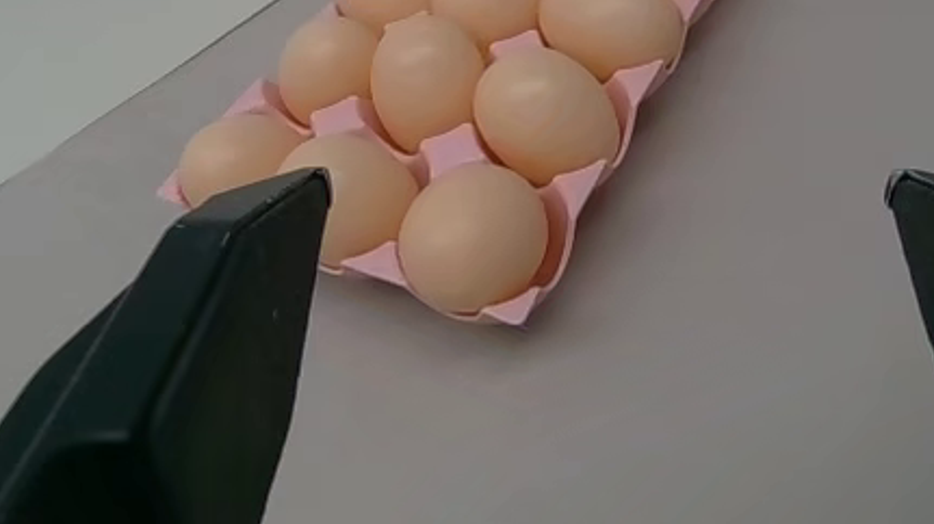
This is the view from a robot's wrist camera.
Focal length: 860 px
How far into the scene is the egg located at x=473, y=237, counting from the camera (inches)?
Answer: about 9 in
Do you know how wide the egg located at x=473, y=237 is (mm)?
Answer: about 41 mm
